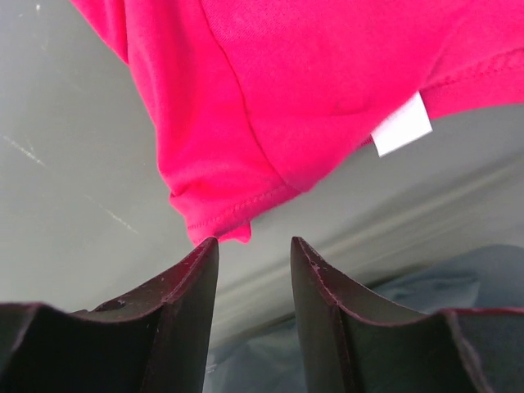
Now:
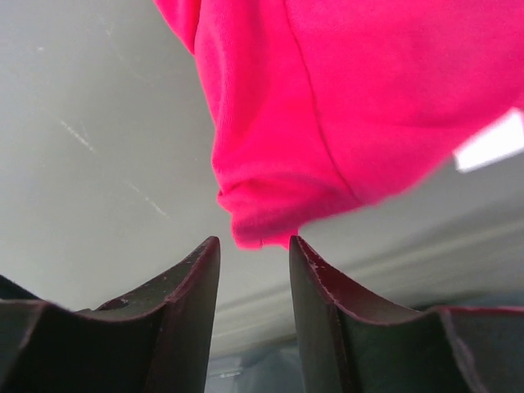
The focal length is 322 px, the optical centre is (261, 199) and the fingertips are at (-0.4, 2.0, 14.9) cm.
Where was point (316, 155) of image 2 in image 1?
[250, 151]
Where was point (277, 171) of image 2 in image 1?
[218, 170]
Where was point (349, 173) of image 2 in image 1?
[280, 165]
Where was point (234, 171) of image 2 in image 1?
[180, 174]
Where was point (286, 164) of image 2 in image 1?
[226, 163]
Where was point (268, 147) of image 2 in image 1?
[208, 149]
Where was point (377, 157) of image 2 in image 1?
[303, 148]
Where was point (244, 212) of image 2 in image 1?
[197, 212]
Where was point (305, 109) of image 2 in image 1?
[239, 110]
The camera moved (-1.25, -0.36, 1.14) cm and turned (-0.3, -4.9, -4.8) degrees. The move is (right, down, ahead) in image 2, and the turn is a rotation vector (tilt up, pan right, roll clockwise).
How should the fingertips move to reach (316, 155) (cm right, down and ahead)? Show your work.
In image 1: (250, 151)
Lens distortion: small
Corrected for the turn = (250, 151) rotated by (0.3, 4.9, 4.8) degrees = (282, 150)
Parallax in x = 282 - 316 = -34 px
Pixels from centre = 282 - 261 = 21 px
Depth = (focal length * move right - pixels from centre * move ahead) / parallax = (322 * (-1.25) - 21 * 1.14) / (-34) = (-402.5 - 23.94) / (-34) = -426.44 / (-34) = 12.5 cm
Right of the camera = (x - centre x) * depth / focal length = (316 - 261) * 12.5 / 322 = 2.1 cm
Down from the camera = (y - centre y) * depth / focal length = (155 - 199) * 12.5 / 322 = -1.7 cm
From the fingertips = (right, down, depth) - fingertips = (2.1, -1.7, 12.5) - (-0.4, 2.0, 14.9) = (2.5, -3.7, -2.4) cm
Between the fingers? no
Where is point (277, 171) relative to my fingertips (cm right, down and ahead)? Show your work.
In image 1: (218, 170)
Lens distortion: small
Corrected for the turn = (218, 170) rotated by (0.3, 4.9, 4.8) degrees = (248, 166)
Parallax in x = 248 - 277 = -29 px
Pixels from centre = 248 - 261 = -13 px
Depth = (focal length * move right - pixels from centre * move ahead) / parallax = (322 * (-1.25) - (-13) * 1.14) / (-29) = (-402.5 - (-14.82)) / (-29) = -387.68 / (-29) = 13.4 cm
Right of the camera = (x - centre x) * depth / focal length = (277 - 261) * 13.4 / 322 = 0.7 cm
Down from the camera = (y - centre y) * depth / focal length = (171 - 199) * 13.4 / 322 = -1.2 cm
From the fingertips = (right, down, depth) - fingertips = (0.7, -1.2, 13.4) - (-0.4, 2.0, 14.9) = (1.1, -3.2, -1.5) cm
Between the fingers? no
